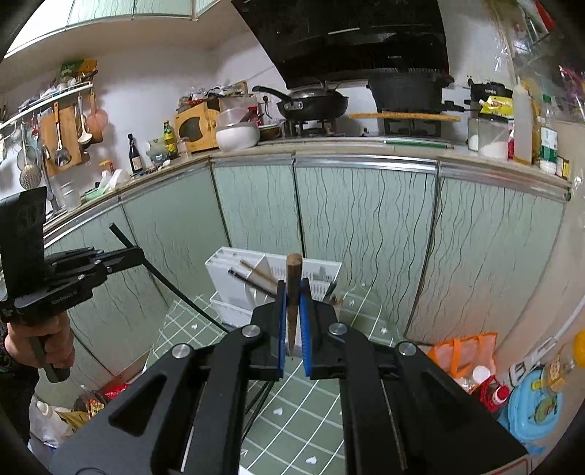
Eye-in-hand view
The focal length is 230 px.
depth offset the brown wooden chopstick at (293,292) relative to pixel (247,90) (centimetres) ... -119.1
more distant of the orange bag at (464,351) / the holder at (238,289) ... orange bag
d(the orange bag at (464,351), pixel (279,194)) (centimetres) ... 83.8
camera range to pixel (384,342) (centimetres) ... 39.3
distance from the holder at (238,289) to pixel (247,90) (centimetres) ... 143.7
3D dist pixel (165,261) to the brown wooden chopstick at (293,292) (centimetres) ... 92.1
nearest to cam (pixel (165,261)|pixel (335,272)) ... pixel (335,272)
